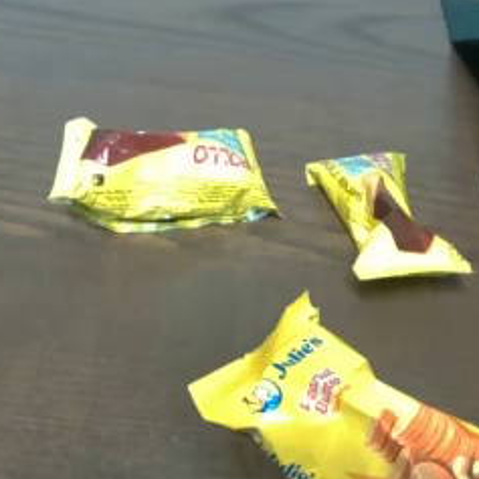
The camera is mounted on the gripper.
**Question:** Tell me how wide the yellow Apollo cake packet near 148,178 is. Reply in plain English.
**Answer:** 2 inches, roughly.

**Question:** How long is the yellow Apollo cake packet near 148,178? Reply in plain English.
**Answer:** Looks like 4 inches.

